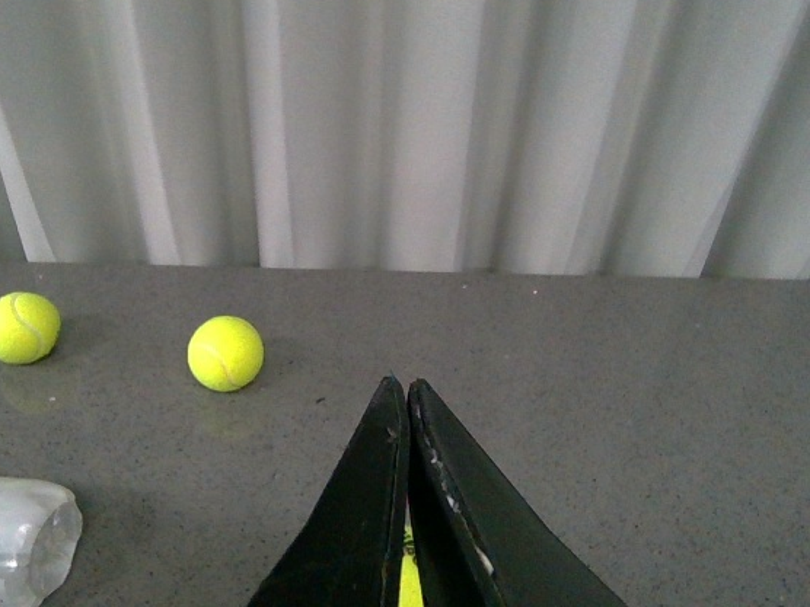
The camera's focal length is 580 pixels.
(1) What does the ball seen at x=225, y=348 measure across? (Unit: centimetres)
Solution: From the image, the width of the ball seen at x=225, y=348 is estimated at 6.4 cm.
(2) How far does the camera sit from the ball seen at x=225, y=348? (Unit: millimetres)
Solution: From where the picture was taken, the ball seen at x=225, y=348 is about 499 mm away.
